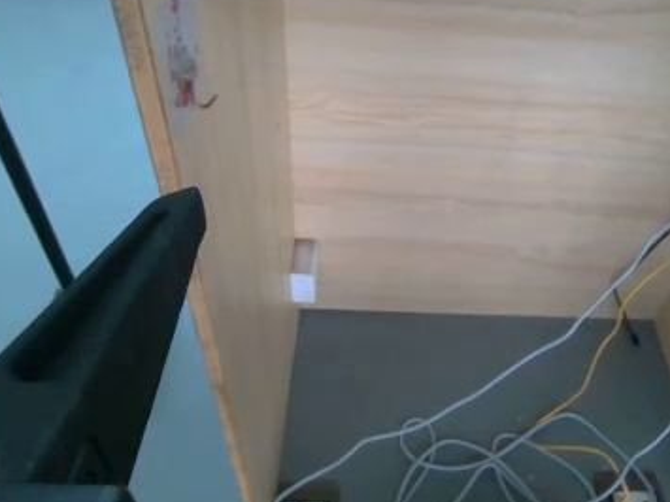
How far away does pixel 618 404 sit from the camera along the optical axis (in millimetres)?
1149

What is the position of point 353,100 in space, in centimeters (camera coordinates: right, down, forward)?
(3.0, -21.6, 91.7)

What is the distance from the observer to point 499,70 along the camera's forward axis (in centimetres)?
86.8

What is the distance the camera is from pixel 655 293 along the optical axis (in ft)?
3.916

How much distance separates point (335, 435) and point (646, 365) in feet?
2.009

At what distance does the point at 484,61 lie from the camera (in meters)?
0.859

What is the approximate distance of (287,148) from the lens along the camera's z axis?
937 millimetres

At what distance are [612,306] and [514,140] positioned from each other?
47.9 centimetres

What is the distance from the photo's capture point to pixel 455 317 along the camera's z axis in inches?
49.67

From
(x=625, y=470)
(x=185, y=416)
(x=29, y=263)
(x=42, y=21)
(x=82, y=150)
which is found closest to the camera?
(x=625, y=470)

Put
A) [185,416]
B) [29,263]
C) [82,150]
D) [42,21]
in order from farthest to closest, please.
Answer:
[42,21], [82,150], [29,263], [185,416]

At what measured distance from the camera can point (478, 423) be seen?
113.3 cm

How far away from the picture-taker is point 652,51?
0.835 metres

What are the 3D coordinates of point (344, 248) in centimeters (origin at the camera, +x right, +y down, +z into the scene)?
(2.1, -0.5, 114.5)

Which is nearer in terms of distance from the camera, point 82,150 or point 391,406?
point 391,406

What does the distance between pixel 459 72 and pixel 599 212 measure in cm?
37.9

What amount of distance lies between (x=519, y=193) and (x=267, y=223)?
460mm

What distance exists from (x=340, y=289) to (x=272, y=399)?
13.78 inches

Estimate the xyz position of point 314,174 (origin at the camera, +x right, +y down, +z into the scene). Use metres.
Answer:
(-0.029, -0.121, 1.021)

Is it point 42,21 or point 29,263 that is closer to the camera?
point 29,263

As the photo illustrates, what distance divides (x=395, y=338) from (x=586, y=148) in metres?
0.506

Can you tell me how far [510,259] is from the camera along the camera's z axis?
3.776 feet

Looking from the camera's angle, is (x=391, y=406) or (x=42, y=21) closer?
(x=391, y=406)
